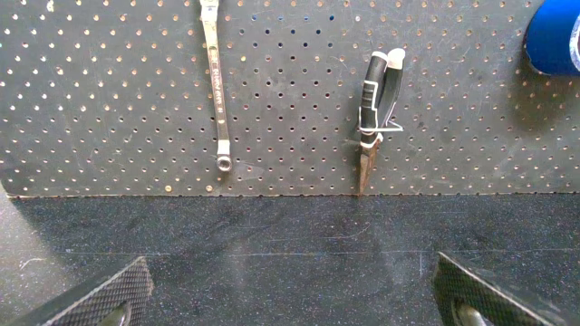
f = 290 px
- vertical TCP jog to the blue tape roll located at [555, 25] in wrist frame: 7 centimeters up
- the blue tape roll located at [555, 25] along-axis offset from the fingertips: 25 centimeters
- the silver wrench located at [227, 166] side-to-side offset from the fingertips: 8 centimeters left
- the pegboard located at [107, 129] sideways correction: 22 centimeters left
- the blue tape roll located at [555, 25] L/R of the fingertips: right
- the pegboard located at [107, 129] camera range: 34 centimeters
